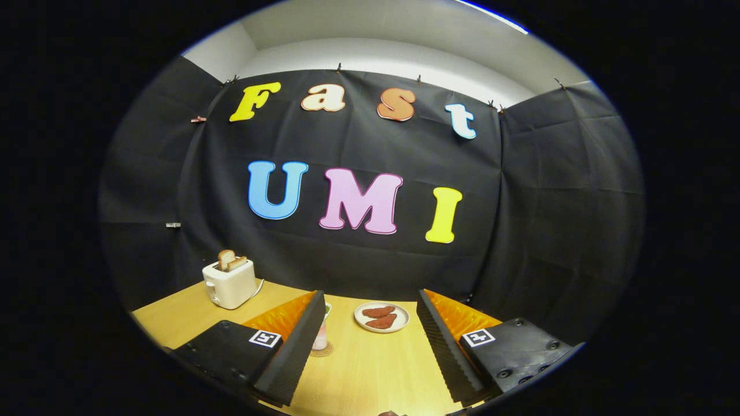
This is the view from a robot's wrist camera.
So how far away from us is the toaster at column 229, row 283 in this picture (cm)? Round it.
44 cm.

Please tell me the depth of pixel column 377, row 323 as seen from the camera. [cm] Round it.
54 cm.

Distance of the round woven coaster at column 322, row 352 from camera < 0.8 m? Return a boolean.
True

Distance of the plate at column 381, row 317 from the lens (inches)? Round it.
23 in.

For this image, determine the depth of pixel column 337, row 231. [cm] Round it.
81 cm.

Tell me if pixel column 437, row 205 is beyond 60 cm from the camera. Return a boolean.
True

